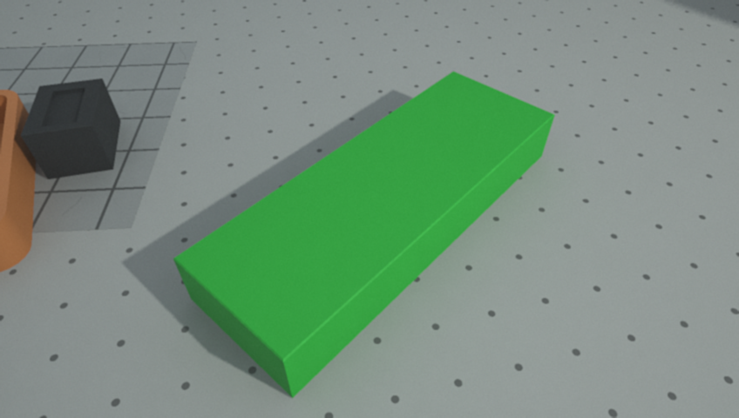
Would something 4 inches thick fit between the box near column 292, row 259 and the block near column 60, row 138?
Yes.
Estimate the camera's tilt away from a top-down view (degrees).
Roughly 44°.
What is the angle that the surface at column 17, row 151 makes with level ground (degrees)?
Roughly 90°.
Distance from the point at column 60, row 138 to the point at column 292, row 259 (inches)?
Roughly 8 inches.
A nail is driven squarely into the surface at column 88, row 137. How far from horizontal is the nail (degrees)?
Roughly 0°.
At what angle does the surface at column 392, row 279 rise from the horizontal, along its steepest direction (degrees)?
Roughly 90°.
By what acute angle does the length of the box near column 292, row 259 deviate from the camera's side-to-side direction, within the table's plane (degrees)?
Roughly 48°.
